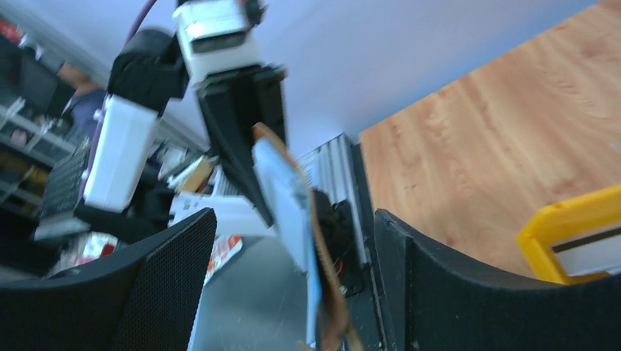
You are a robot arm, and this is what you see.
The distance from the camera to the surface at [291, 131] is 0.80 metres.
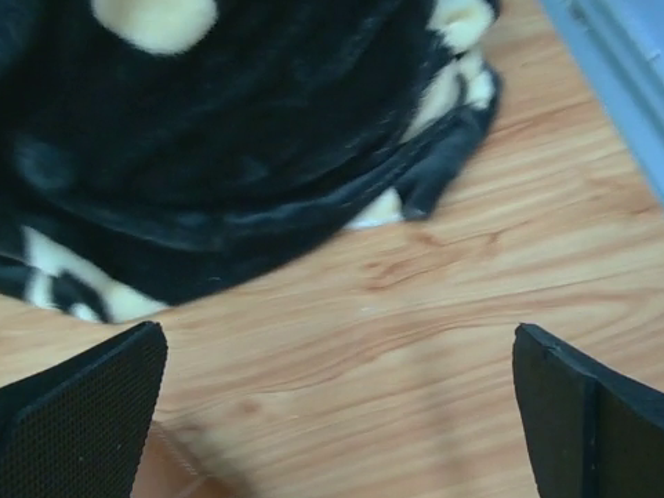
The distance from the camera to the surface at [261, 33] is 0.27 metres.
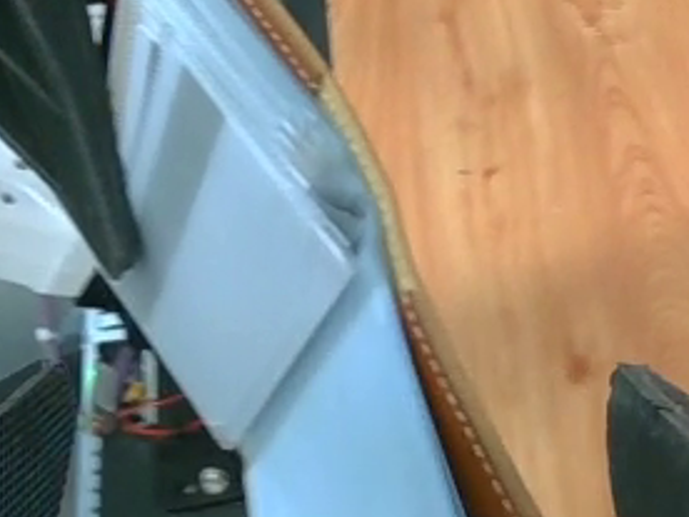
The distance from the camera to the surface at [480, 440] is 0.16 metres.
